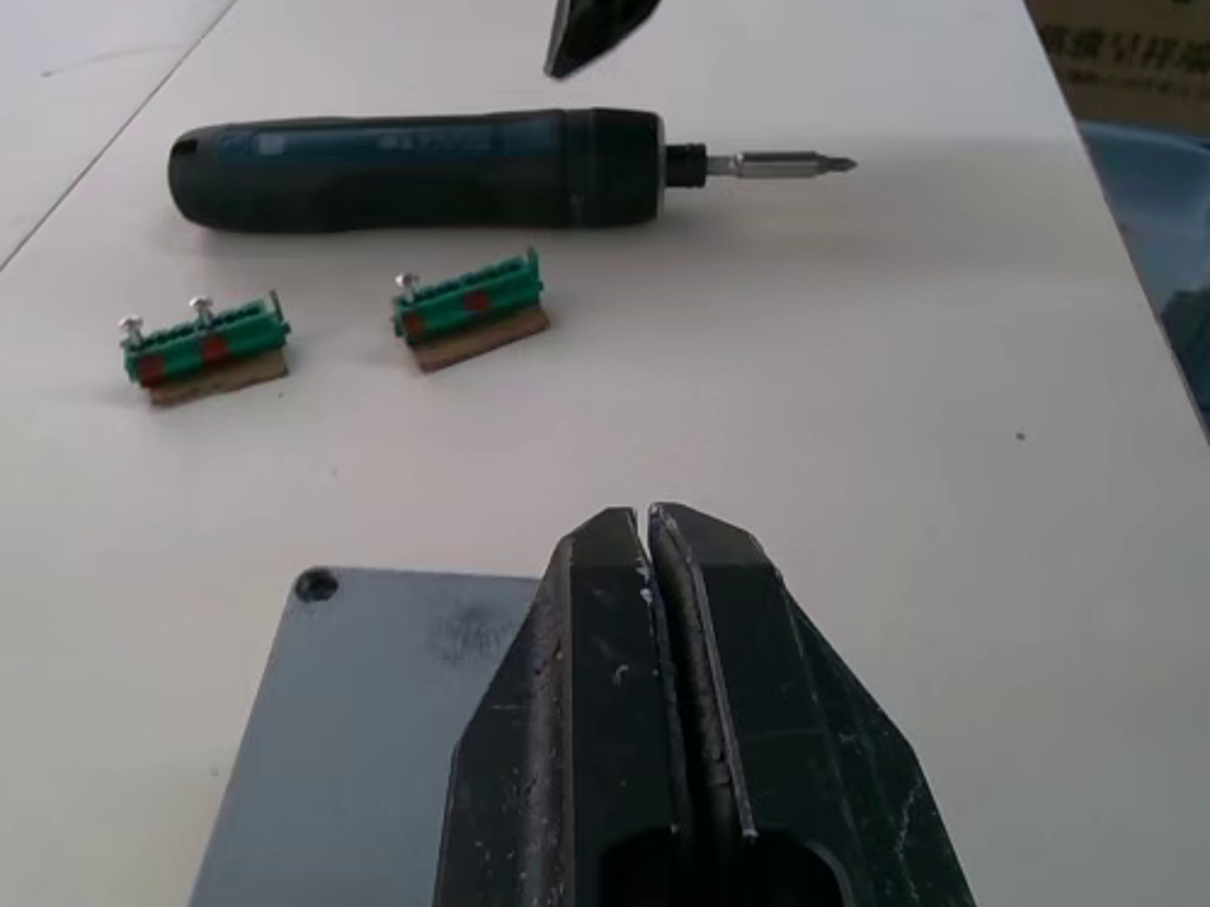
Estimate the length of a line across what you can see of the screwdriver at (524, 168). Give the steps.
Actual span ≈ 24.2 cm
Edge pixels: (170, 175), (854, 163)
Span in pixels = √((854 − 170)² + (175 − 163)²) = 684 px
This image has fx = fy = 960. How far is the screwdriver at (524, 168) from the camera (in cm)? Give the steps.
Depth = focal length × actual span / span in pixels = 960 × 24.2 / 684 = 34.0 cm
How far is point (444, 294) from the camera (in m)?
0.291
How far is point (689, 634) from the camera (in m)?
0.072
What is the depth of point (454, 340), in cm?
29.6
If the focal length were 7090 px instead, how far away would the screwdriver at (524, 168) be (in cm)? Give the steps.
Depth = focal length × actual span / span in pixels = 7090 × 24.2 / 684 = 250.8 cm
